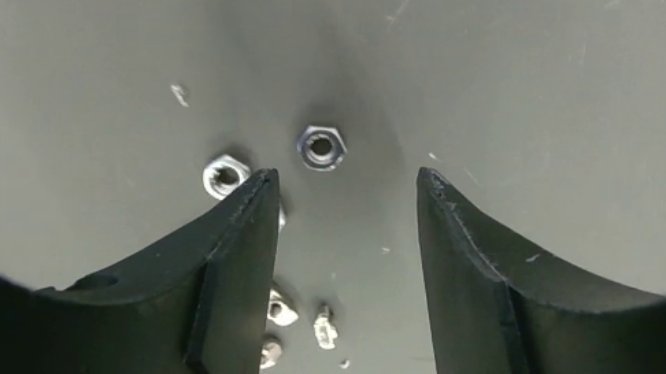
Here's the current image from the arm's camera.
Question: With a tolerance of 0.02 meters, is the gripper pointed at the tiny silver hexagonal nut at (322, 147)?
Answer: yes

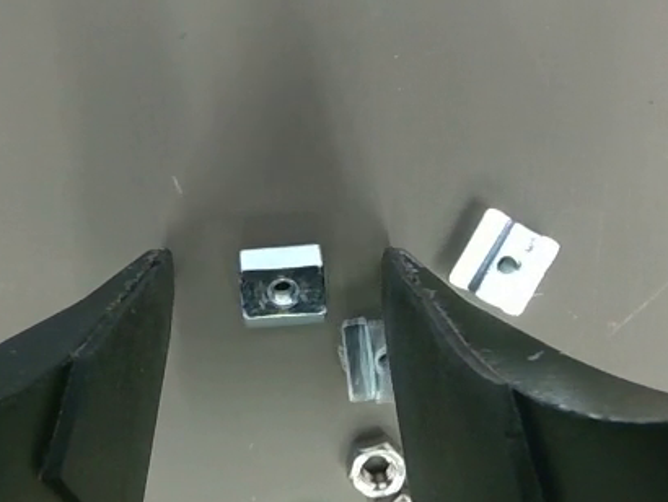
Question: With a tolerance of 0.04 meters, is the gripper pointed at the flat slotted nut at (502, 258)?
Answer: no

